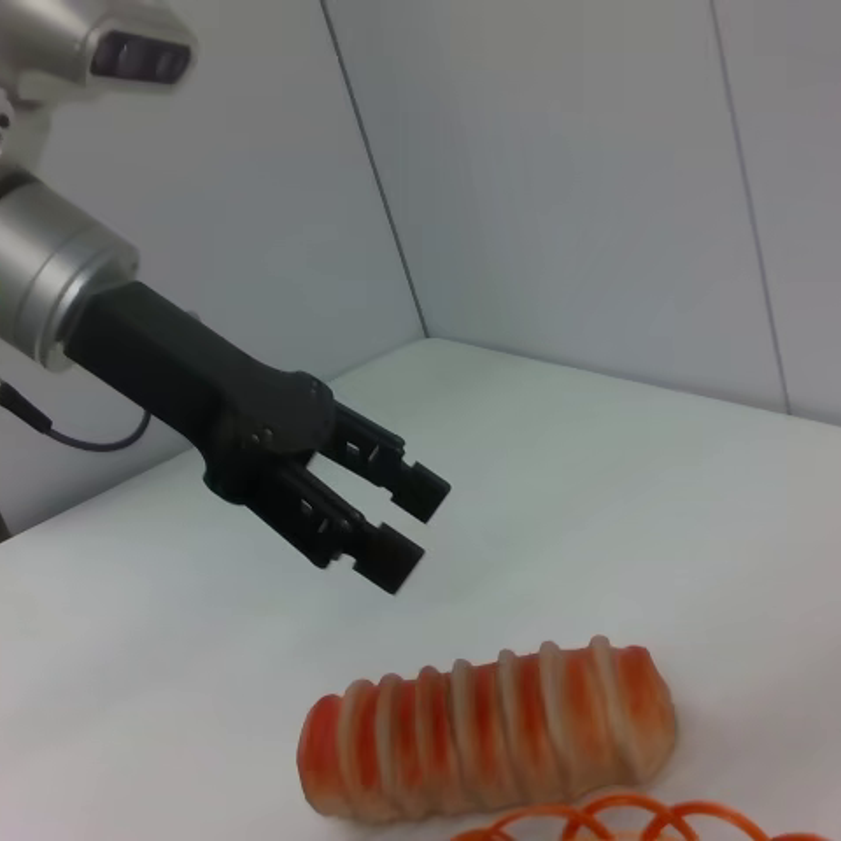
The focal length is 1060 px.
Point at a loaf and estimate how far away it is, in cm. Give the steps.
Position in the image: (551, 726)
Endpoints: (298, 769), (670, 701)
Span in pixels = √((670 - 298)² + (769 - 701)²) = 378 px
Real span ≈ 14.4 cm
Distance from the camera = focal length · real span / span in pixels = 1060 · 14.4 / 378 = 40.4 cm
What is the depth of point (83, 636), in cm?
65.2
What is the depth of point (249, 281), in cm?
89.8
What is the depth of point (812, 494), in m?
0.529
